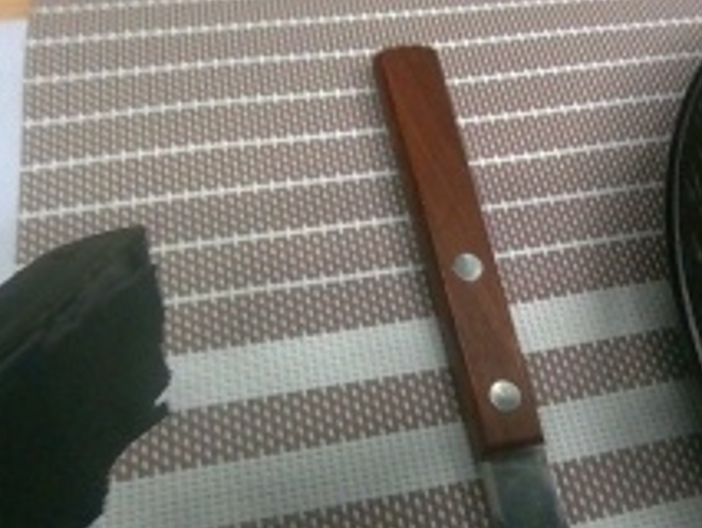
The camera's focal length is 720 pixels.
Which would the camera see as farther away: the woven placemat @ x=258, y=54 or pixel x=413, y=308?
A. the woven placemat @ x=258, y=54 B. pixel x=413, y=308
A
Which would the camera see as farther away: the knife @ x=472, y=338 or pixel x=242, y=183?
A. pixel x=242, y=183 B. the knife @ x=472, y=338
A
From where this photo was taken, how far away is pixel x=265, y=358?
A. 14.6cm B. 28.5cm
A
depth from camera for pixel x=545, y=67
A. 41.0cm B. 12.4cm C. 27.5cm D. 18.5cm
D
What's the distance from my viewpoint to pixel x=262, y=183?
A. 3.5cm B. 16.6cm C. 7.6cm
B
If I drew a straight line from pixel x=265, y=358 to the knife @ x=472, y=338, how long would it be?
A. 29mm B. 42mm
B
